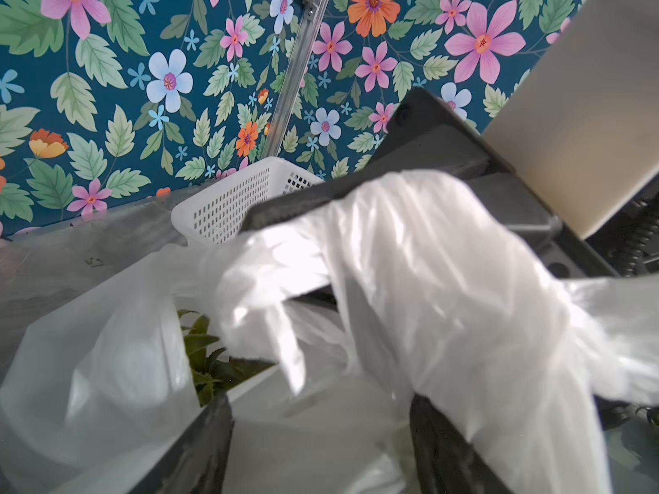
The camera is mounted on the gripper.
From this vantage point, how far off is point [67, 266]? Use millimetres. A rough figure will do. Its depth is about 341 millimeters.
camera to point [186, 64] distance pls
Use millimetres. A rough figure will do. About 447 millimeters.
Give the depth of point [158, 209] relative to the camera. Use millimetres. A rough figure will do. It's roughly 485 millimeters from the lens.
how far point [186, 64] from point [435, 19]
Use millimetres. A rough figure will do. roughly 501 millimeters
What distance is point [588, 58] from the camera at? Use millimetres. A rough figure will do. Somewhere near 72 millimeters.
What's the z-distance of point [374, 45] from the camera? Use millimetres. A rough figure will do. 638 millimeters or so.
